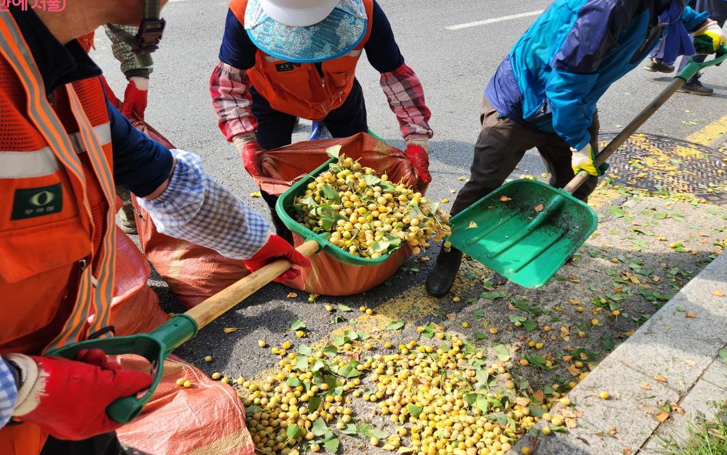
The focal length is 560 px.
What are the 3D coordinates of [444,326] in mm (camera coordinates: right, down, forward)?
(453, 555, 3160)

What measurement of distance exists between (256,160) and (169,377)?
1207 millimetres

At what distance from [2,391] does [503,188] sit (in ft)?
8.85

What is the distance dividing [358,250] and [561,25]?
152cm

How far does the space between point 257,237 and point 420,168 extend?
4.52 feet

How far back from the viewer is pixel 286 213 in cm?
275

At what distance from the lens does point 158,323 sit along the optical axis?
2845mm

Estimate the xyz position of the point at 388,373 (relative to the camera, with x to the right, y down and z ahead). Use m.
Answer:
(0.12, 0.73, 2.83)

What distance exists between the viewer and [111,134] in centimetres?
162

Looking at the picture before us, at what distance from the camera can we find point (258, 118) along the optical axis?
3359mm

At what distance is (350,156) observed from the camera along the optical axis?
3.14 metres

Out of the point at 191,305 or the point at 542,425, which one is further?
the point at 191,305

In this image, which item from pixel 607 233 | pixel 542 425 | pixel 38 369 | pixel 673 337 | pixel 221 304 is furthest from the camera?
pixel 607 233

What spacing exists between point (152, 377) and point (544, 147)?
270cm

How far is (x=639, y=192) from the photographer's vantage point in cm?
445

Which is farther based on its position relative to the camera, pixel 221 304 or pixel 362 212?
pixel 362 212

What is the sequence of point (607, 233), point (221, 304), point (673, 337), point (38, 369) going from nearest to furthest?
point (38, 369), point (221, 304), point (673, 337), point (607, 233)

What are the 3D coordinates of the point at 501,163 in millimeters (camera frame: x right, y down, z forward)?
(792, -368, 3228)

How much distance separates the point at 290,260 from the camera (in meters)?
2.13

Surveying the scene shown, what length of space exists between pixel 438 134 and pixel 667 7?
2.60m

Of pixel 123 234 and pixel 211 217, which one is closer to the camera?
pixel 211 217

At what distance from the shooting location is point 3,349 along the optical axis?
4.17 ft

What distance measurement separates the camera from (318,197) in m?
2.79
